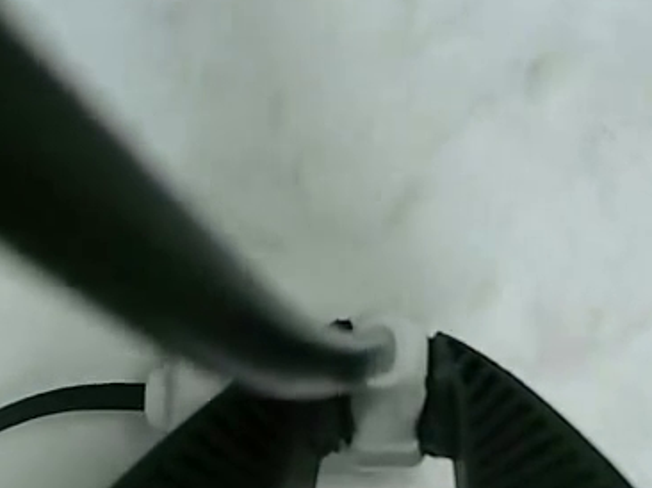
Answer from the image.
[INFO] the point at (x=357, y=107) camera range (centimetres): 18
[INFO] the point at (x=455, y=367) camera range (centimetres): 13
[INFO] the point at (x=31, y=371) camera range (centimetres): 18
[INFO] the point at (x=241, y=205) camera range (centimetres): 18
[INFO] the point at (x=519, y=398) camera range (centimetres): 12
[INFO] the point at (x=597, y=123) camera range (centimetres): 16
